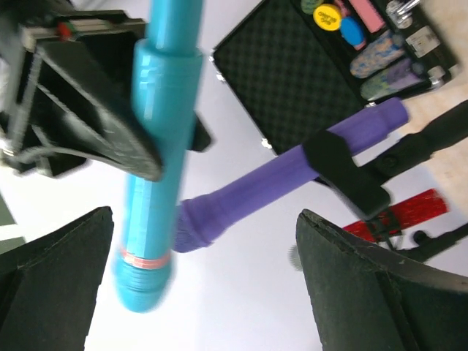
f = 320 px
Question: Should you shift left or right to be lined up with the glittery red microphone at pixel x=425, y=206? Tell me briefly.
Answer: Right.

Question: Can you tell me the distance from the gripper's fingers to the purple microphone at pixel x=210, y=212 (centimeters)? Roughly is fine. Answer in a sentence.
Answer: The fingertips are 13 centimetres from the purple microphone at pixel x=210, y=212.

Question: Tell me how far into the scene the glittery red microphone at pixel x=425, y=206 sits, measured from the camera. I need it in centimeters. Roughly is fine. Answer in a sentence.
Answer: The glittery red microphone at pixel x=425, y=206 sits about 45 centimetres away.

